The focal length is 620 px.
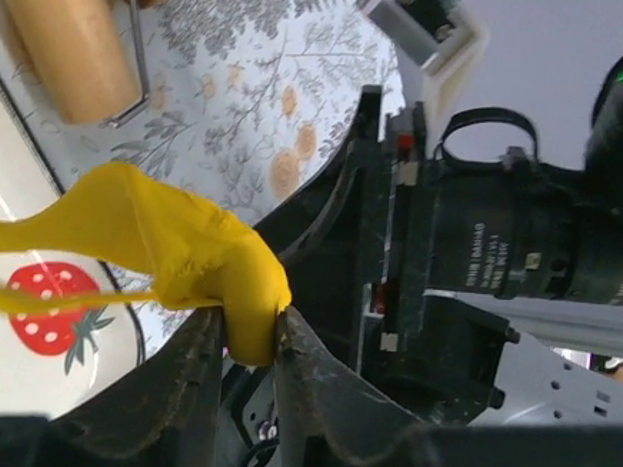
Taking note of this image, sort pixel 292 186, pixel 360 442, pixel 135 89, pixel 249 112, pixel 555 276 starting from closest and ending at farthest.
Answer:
pixel 360 442
pixel 555 276
pixel 135 89
pixel 249 112
pixel 292 186

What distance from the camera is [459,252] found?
0.253 metres

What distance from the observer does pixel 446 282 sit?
0.865 feet

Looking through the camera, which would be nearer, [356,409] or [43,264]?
[356,409]

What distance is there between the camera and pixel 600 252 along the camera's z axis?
9.79 inches

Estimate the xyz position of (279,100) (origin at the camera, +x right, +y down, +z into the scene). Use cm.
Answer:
(-2.5, -9.8, 45.5)

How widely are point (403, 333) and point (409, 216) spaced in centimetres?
5.5

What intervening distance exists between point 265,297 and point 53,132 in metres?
0.203

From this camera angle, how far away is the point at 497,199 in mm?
253

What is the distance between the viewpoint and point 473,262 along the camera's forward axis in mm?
255

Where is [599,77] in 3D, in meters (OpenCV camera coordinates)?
(0.260, -0.142, 0.584)

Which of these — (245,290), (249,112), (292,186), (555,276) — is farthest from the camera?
(292,186)

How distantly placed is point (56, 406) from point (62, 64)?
16.5 centimetres

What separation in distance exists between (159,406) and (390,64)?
1.892ft

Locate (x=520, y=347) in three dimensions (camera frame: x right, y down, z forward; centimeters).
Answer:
(13.5, 7.5, 41.4)

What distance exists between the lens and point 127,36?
325mm

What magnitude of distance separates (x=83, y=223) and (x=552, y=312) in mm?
606

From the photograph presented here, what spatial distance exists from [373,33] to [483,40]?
0.373 meters

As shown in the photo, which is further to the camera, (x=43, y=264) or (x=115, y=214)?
(x=43, y=264)

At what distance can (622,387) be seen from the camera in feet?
1.325

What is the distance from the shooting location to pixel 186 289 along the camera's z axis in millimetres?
137

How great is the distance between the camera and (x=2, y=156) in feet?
0.847
